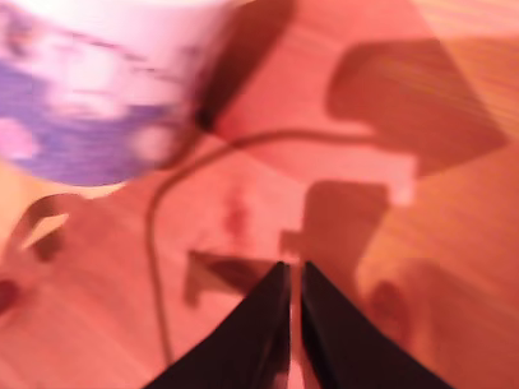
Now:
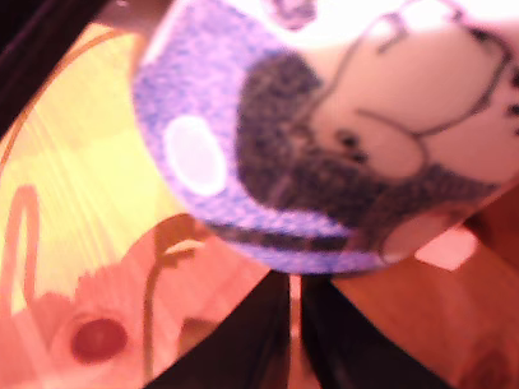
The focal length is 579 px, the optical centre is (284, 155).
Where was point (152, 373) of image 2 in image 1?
[40, 302]
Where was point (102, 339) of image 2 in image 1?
[2, 296]
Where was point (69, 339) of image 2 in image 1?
out of view
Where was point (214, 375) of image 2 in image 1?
on the gripper
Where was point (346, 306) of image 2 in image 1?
on the gripper
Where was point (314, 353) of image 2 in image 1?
on the gripper
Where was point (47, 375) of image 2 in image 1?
out of view
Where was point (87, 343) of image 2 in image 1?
out of view
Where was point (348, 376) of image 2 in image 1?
on the gripper
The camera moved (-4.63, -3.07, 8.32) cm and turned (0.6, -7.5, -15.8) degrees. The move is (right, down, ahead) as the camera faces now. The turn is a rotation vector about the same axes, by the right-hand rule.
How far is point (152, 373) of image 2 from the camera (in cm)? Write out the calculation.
In image 1: (40, 302)
Lens distortion: small
Corrected for the turn = (40, 302) rotated by (-0.6, 7.5, 15.8) degrees = (94, 242)
Parallax in y = 242 - 373 = -131 px
Pixels from centre = 242 - 155 = 87 px
Depth = (focal length * move down - pixels from centre * move ahead) / parallax = (579 * (-3.07) - 87 * 8.32) / (-131) = (-1777.53 - 723.84) / (-131) = -2501.37 / (-131) = 19.1 cm
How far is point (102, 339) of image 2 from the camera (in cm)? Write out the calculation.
In image 1: (2, 296)
Lens distortion: small
Corrected for the turn = (2, 296) rotated by (-0.6, 7.5, 15.8) degrees = (63, 227)
Parallax in y = 227 - 339 = -112 px
Pixels from centre = 227 - 155 = 72 px
Depth = (focal length * move down - pixels from centre * move ahead) / parallax = (579 * (-3.07) - 72 * 8.32) / (-112) = (-1777.53 - 599.04) / (-112) = -2376.57 / (-112) = 21.2 cm
